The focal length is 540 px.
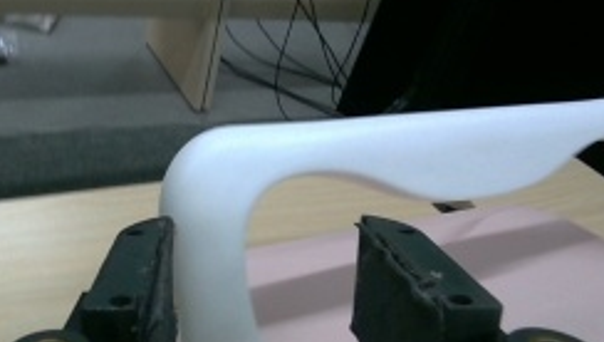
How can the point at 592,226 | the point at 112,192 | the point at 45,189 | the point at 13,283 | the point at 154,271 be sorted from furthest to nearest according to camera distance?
1. the point at 45,189
2. the point at 592,226
3. the point at 112,192
4. the point at 13,283
5. the point at 154,271

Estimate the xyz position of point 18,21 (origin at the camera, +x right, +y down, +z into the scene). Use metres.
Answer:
(-1.137, -0.607, 2.072)

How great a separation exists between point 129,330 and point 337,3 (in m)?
1.829

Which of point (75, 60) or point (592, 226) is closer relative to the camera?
point (592, 226)

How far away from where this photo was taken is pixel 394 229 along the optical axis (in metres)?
0.103

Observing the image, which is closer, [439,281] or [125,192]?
[439,281]

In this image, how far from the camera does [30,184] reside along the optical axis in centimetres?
131.3

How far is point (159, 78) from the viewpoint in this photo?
1969 millimetres

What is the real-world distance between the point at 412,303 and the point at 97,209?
0.371 metres

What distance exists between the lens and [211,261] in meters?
0.124

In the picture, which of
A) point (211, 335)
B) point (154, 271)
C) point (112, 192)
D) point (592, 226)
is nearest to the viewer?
point (154, 271)

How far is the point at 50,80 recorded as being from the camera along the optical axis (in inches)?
69.28

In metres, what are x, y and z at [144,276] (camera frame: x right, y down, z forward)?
(-0.024, 0.016, 0.077)

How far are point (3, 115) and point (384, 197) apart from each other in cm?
140.6

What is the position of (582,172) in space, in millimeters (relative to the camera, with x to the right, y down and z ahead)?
(330, 4, 695)

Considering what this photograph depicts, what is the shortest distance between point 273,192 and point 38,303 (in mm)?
230

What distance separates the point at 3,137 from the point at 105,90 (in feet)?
1.450

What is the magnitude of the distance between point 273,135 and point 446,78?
4.735ft

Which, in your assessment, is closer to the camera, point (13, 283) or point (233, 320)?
point (233, 320)

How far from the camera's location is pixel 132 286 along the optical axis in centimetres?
7.4

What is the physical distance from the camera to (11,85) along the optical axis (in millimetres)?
1673

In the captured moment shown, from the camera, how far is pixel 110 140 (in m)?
1.575

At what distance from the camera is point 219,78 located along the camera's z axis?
6.589 feet
